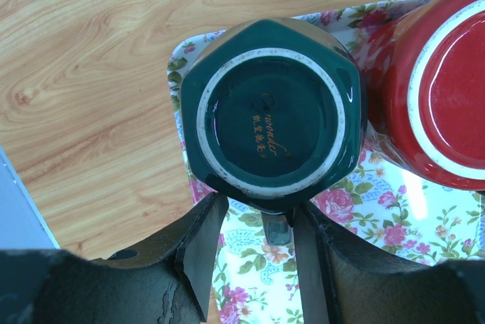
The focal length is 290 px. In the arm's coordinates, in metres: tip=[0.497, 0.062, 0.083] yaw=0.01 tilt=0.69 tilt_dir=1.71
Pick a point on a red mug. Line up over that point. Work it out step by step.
Red mug: pixel (447, 61)
Going straight down, the gripper lands at: (265, 170)
Gap right in the image ≈ 0.072 m
Gap up in the image ≈ 0.063 m
Image right, in the arm's axes = (cos(yaw), sin(yaw)) = (cos(0.01), sin(0.01)) = (1.000, 0.010)
Image up, in the arm's axes = (-sin(yaw), cos(yaw)) = (-0.010, 1.000)
Move = gap right · image right + gap up · image up = 0.072 · (1.000, 0.010) + 0.063 · (-0.010, 1.000) = (0.071, 0.064) m
New position = tip + move = (0.497, 0.062) + (0.071, 0.064) = (0.568, 0.126) m
Distance to move = √(0.071² + 0.064²) = 0.096 m
Already lined up (within 0.02 m)? 0.096 ≥ 0.02, so no
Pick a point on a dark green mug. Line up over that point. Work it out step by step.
Dark green mug: pixel (271, 95)
Going straight down, the gripper lands at: (265, 170)
Gap right in the image ≈ 0.009 m
Gap up in the image ≈ 0.050 m
Image right, in the arm's axes = (cos(yaw), sin(yaw)) = (cos(0.01), sin(0.01)) = (1.000, 0.010)
Image up, in the arm's axes = (-sin(yaw), cos(yaw)) = (-0.010, 1.000)
Move = gap right · image right + gap up · image up = 0.009 · (1.000, 0.010) + 0.050 · (-0.010, 1.000) = (0.008, 0.050) m
New position = tip + move = (0.497, 0.062) + (0.008, 0.050) = (0.505, 0.112) m
Distance to move = √(0.008² + 0.050²) = 0.051 m
Already lined up (within 0.02 m)? 0.051 ≥ 0.02, so no
